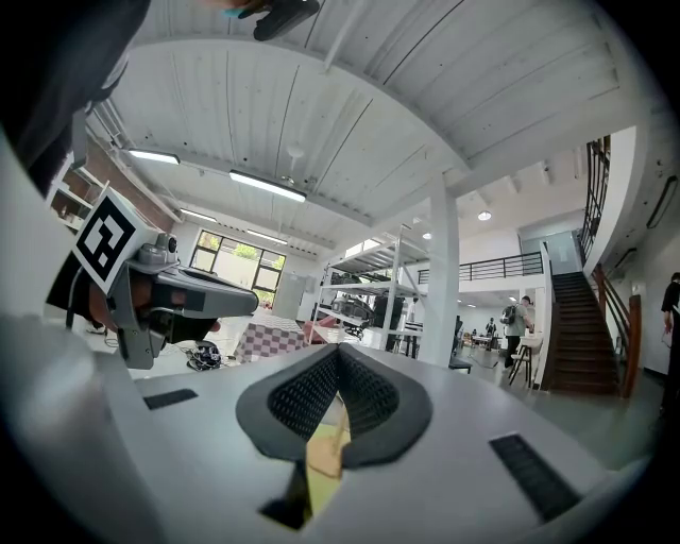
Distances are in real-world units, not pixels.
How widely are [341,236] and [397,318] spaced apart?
3.119m

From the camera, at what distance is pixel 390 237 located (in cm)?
623.0

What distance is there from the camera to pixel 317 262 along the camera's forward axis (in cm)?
588.4

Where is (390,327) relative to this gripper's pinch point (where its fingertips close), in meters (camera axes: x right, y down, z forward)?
(0.435, 0.471, 1.219)

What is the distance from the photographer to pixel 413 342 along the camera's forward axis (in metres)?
2.126

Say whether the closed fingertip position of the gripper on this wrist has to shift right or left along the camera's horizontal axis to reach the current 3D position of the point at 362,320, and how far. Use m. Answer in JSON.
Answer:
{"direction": "right", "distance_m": 0.266}

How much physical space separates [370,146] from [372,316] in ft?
5.926

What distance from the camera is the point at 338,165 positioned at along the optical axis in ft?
6.244

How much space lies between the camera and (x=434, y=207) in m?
1.632

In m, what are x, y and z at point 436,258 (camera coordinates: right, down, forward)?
(0.944, -0.093, 1.466)

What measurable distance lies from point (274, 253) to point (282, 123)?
15.629ft

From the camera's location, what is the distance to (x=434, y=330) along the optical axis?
1.278m

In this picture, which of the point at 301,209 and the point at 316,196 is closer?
the point at 316,196

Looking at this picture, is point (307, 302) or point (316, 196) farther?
point (307, 302)

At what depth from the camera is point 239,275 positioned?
203.42 inches

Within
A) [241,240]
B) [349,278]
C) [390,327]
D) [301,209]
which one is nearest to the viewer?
[390,327]

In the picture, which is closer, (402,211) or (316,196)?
(402,211)

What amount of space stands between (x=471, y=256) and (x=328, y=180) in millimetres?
6615

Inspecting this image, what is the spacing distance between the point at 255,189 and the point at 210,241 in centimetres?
385.3

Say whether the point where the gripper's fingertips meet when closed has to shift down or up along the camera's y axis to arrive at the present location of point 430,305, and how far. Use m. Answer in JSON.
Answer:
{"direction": "down", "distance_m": 0.302}

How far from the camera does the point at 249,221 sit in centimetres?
378.3

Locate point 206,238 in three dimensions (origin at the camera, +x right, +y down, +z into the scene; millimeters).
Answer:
(-4963, -1087, 4840)

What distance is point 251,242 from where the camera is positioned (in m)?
5.372

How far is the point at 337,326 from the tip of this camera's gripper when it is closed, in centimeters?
368.5

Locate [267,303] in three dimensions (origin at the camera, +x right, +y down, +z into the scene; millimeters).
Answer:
(-2670, 1270, 5393)

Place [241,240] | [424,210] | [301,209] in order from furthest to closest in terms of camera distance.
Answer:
[241,240] → [301,209] → [424,210]

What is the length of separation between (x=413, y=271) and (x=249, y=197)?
7.110 m
